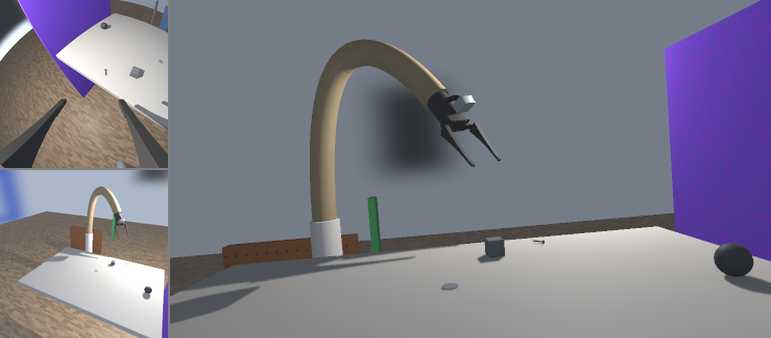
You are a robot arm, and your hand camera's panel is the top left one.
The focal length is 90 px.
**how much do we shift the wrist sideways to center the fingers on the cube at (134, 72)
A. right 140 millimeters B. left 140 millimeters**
A

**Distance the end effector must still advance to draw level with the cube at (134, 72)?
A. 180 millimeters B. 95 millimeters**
A

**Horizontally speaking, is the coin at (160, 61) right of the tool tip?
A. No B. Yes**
B

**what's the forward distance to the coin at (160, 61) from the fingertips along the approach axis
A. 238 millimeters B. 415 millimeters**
A

